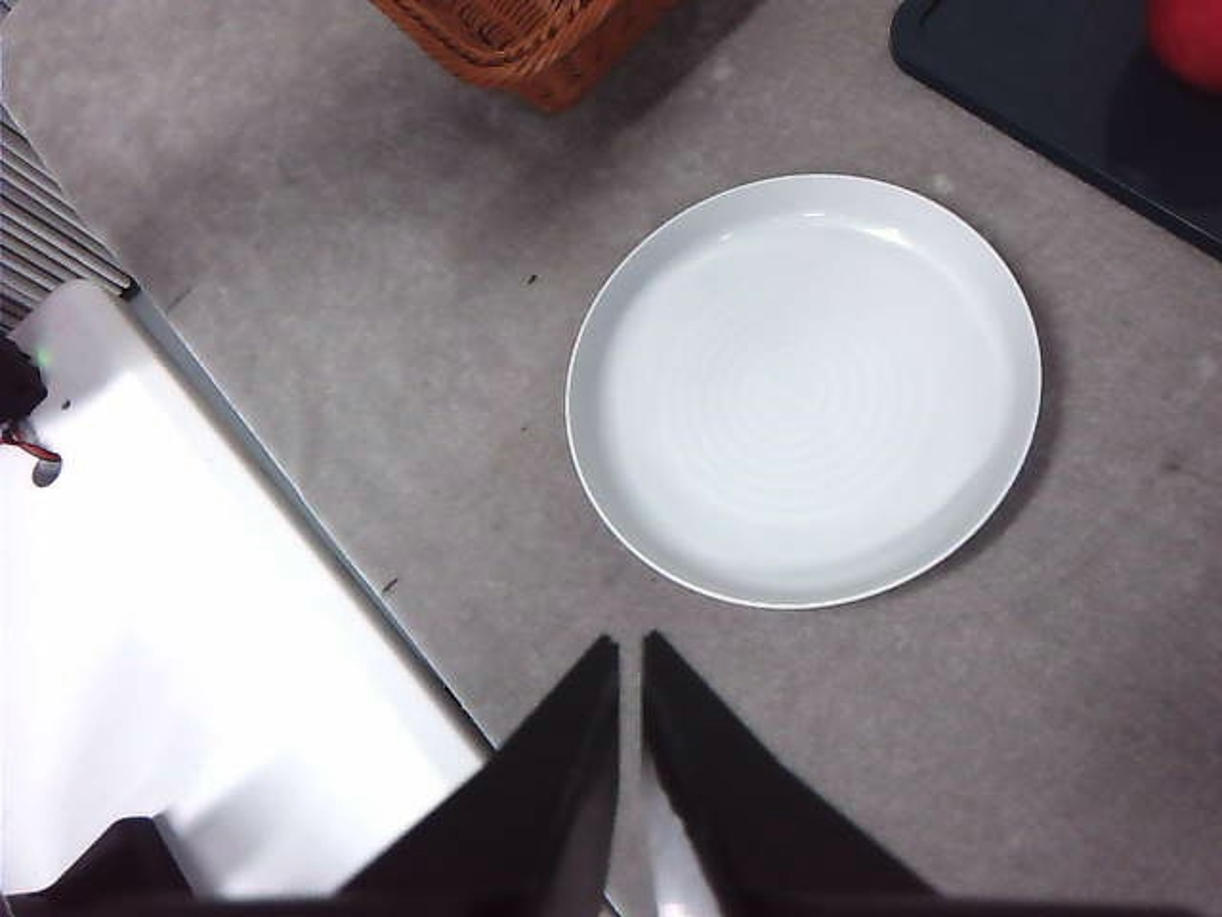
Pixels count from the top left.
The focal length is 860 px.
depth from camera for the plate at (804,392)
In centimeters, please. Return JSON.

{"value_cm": 35.3}

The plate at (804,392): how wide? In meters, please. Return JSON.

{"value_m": 0.184}

